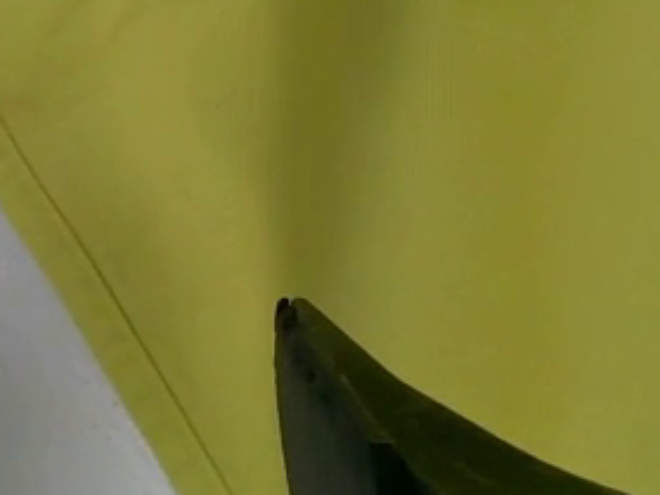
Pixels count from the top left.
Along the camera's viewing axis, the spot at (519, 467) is 87 millimetres out.
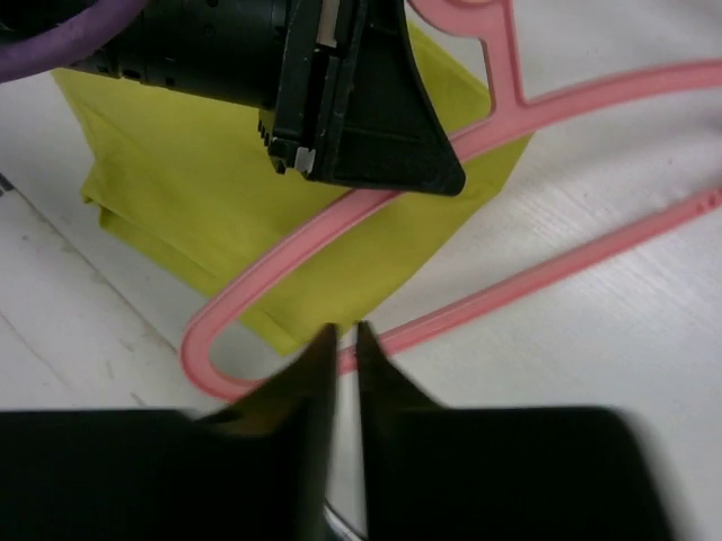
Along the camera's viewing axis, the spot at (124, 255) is 398 millimetres out.
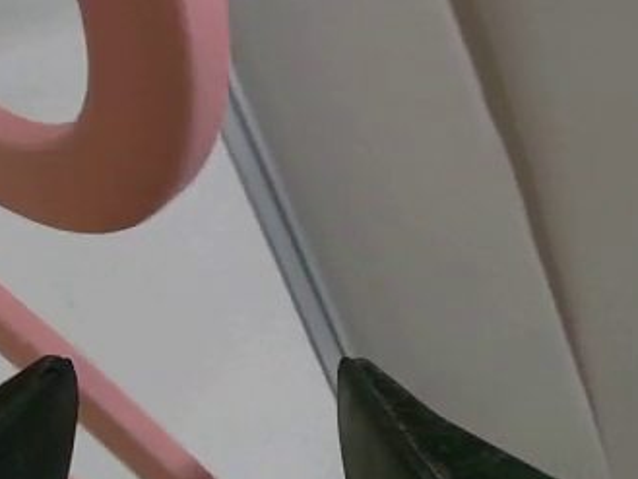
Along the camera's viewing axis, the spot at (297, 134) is 632 millimetres out.
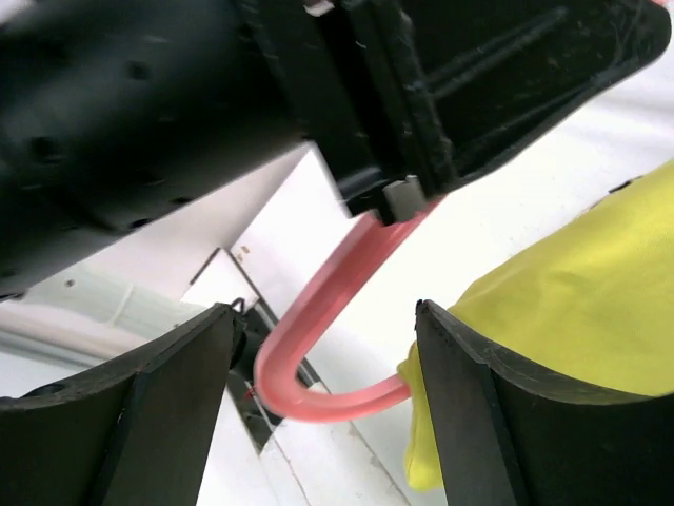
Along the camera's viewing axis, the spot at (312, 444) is 498 millimetres out.
